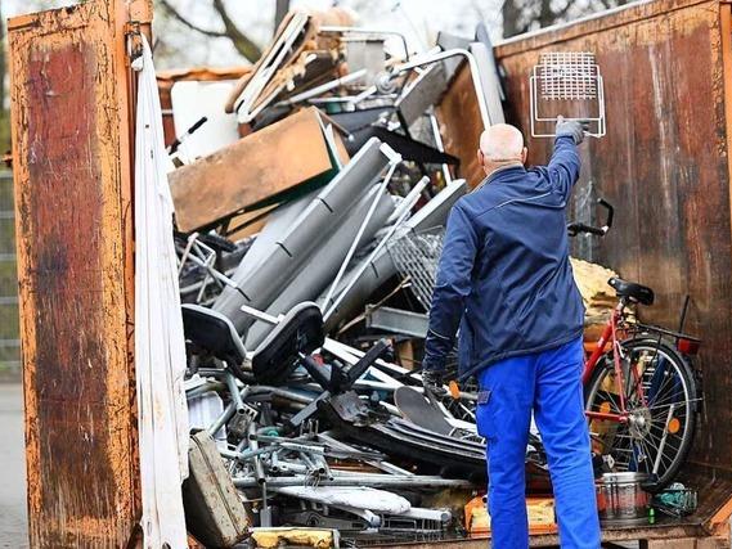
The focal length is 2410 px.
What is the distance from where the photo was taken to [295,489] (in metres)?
10.2

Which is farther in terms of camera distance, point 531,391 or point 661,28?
point 661,28

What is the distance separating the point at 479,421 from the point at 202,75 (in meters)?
8.45

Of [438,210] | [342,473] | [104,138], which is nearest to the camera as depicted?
[104,138]

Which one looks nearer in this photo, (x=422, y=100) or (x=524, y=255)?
(x=524, y=255)

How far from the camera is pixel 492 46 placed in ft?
46.9

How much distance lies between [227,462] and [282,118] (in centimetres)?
487

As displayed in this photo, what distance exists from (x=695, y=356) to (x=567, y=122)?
4.24ft

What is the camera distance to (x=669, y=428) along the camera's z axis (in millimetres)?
10739

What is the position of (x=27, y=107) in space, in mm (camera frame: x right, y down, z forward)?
(-1291, -638, 9194)

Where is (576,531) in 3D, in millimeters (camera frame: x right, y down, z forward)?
(804, 980, 9186)

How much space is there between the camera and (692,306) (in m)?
11.0

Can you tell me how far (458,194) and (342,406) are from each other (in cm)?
290

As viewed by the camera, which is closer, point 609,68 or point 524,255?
point 524,255

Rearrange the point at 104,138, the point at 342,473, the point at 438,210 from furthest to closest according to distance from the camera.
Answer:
the point at 438,210 > the point at 342,473 > the point at 104,138

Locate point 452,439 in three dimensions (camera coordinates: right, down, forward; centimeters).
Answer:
(38, 73, 1066)

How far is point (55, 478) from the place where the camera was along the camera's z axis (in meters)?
9.10

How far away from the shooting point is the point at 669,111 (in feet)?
36.4

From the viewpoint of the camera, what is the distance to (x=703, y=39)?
1045 cm

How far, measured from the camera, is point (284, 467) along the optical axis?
34.0ft

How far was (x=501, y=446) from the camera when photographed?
943cm

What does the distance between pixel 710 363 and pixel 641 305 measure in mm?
1337

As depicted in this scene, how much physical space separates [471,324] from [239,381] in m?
1.98
